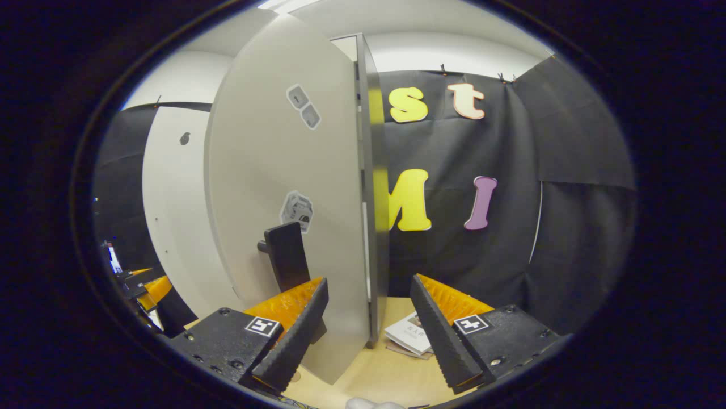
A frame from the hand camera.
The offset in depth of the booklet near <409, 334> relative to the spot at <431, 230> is -38.2 cm.
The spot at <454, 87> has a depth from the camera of 62.2 cm.
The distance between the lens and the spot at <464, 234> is 77.8 cm.
